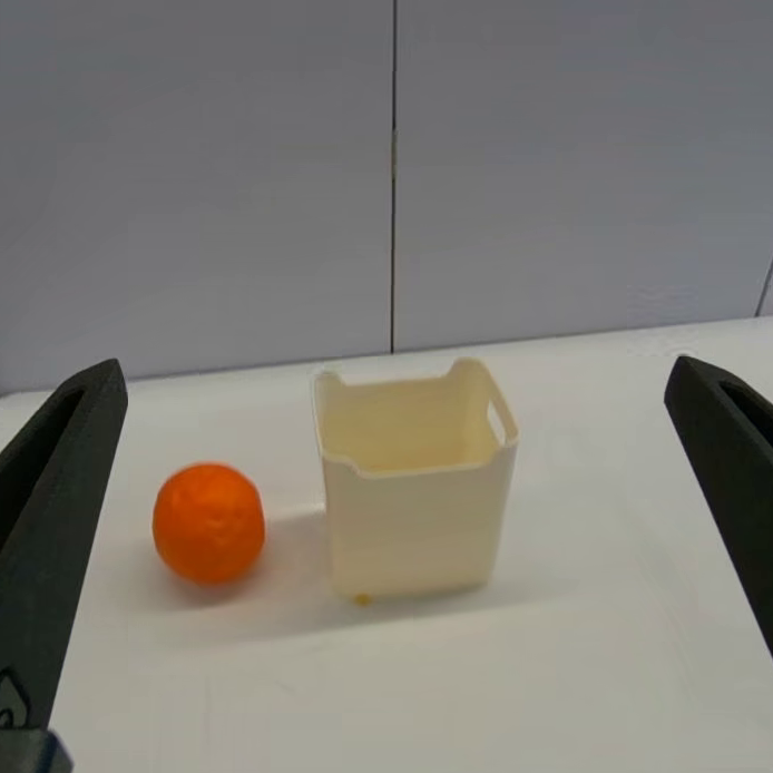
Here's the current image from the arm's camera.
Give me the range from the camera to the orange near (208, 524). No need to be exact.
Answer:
Roughly 45 centimetres.
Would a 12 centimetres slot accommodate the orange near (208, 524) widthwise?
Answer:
Yes.
